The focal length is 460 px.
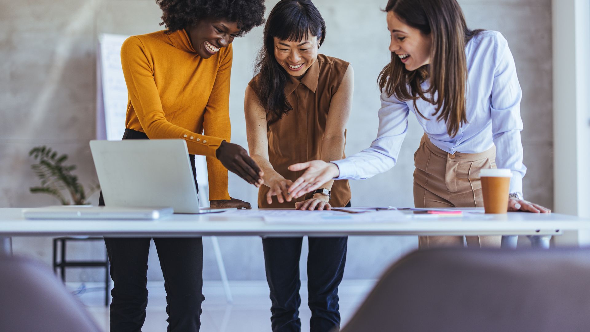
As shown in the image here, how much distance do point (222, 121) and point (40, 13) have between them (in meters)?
2.54

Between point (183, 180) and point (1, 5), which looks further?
point (1, 5)

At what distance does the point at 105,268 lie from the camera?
3.20 meters

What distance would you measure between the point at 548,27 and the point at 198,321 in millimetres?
3422

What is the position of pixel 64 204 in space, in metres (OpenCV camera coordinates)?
(-1.63, 0.27, 3.21)

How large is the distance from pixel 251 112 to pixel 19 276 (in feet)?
4.58

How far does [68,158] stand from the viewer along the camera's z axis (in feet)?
11.1

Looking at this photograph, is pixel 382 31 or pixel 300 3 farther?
pixel 382 31

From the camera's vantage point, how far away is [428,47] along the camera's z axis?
1520 millimetres

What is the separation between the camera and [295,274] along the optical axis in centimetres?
168

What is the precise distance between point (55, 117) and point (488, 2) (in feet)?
11.2

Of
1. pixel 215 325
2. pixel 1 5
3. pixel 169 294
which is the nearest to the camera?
pixel 169 294

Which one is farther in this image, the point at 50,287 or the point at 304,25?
the point at 304,25

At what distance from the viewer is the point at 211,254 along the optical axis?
3.43 metres

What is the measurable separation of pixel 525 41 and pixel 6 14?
12.9ft

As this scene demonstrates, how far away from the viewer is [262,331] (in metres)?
2.57

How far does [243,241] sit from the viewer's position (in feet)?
11.2

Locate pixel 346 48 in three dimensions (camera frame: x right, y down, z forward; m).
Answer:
(0.40, -0.91, 3.51)

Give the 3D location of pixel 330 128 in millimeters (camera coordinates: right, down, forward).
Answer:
(137, -145, 1754)

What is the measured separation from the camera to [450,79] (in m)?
1.47

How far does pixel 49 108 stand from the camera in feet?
11.2

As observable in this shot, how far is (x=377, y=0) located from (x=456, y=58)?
7.35ft

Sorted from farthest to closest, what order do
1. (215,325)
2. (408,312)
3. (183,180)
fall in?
1. (215,325)
2. (183,180)
3. (408,312)
